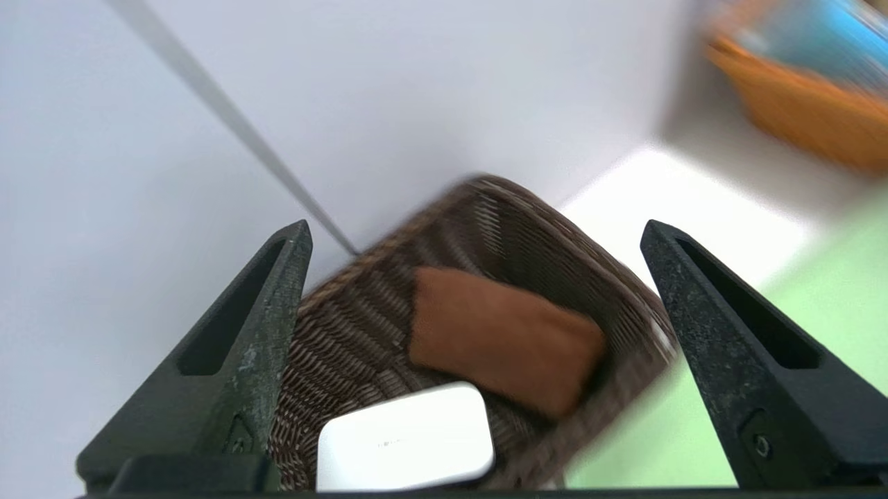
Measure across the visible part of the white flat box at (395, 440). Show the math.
True span ≈ 12.7 cm
Edge pixels: (317, 451), (489, 428)
Span in pixels = √((489 - 317)² + (451 - 428)²) = 174 px
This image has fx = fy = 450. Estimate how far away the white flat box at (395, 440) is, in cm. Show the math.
Depth = focal length × true span / span in pixels = 450 × 12.7 / 174 = 32.8 cm
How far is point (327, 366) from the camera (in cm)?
35.9
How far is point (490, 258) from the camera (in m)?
0.375
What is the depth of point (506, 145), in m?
0.344
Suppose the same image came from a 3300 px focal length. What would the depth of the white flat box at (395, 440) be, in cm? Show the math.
Depth = focal length × true span / span in pixels = 3300 × 12.7 / 174 = 240.9 cm
